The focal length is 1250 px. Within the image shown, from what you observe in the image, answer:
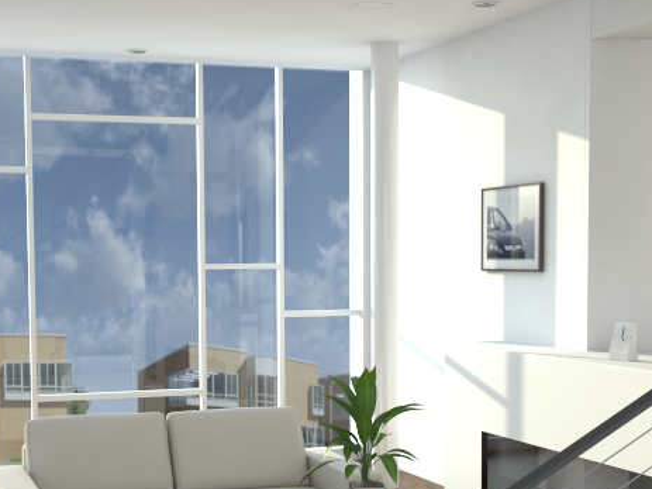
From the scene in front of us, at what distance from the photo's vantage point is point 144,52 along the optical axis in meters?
6.97

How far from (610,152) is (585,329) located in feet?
2.55

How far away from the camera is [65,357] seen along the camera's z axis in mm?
7158

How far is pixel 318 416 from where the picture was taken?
7.72 m

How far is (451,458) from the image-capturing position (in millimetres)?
6071

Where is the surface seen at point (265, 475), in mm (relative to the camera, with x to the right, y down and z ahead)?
(-274, 1048, 5599)

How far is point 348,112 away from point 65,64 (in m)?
1.75

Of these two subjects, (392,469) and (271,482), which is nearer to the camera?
(392,469)

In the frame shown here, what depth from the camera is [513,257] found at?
6.11 meters

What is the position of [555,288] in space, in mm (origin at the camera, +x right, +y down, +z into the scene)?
(1054, 204, 5788)

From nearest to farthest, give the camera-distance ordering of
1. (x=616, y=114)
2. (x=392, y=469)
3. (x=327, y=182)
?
(x=392, y=469) < (x=616, y=114) < (x=327, y=182)

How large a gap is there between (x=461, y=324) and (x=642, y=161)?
1.50 metres

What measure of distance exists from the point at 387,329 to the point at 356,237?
1.20 metres

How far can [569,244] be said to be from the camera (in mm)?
5684

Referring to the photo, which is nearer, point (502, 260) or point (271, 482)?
point (271, 482)

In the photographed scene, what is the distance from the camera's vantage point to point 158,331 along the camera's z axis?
24.1ft

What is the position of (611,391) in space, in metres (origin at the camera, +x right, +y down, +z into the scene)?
(1.10, 0.57, 4.82)

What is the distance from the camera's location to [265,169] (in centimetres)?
761

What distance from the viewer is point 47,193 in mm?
7138

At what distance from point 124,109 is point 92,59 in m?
0.33

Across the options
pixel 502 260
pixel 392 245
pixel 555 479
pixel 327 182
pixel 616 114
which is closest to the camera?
pixel 555 479

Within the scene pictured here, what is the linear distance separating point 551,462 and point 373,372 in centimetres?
237

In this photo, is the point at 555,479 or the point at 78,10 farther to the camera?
the point at 78,10
